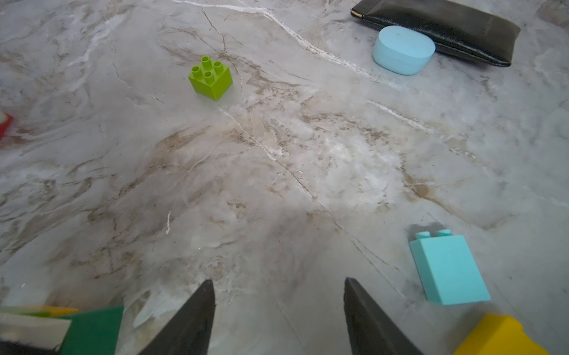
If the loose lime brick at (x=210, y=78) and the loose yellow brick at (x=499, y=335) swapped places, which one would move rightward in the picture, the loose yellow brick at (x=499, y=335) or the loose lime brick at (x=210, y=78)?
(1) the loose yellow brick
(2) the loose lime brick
2
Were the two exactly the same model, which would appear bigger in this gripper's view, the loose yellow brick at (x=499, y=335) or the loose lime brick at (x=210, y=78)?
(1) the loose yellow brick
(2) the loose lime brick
1
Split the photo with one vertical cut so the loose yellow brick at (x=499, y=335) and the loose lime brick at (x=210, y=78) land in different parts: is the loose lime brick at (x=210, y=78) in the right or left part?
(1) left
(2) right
1
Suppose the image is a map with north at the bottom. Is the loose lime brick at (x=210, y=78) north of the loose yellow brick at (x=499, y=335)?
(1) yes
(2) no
2
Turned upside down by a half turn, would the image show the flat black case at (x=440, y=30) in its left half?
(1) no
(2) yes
2
